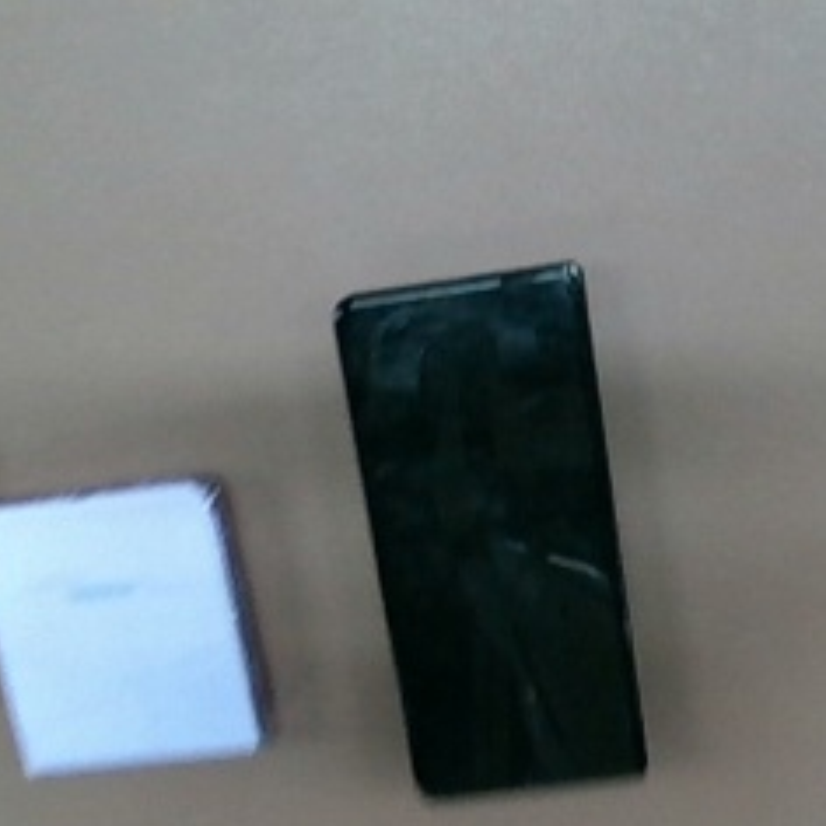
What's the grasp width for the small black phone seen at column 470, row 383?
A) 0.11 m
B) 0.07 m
B

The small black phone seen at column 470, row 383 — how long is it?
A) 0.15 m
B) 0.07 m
A

